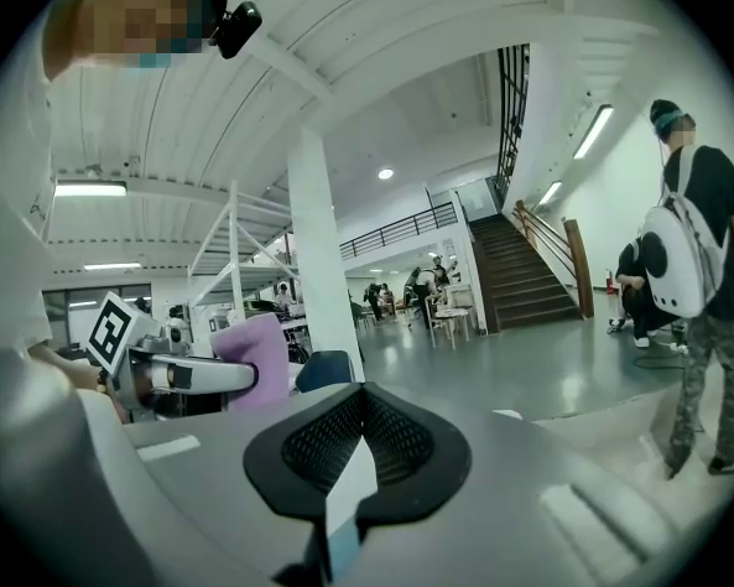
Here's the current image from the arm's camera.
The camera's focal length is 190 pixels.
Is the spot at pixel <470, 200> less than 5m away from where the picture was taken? no
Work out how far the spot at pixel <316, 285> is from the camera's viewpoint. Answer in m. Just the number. 1.20
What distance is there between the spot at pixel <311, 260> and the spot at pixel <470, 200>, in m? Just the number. 7.23
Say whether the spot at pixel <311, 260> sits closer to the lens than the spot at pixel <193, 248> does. yes
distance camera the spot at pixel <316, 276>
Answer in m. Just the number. 1.21
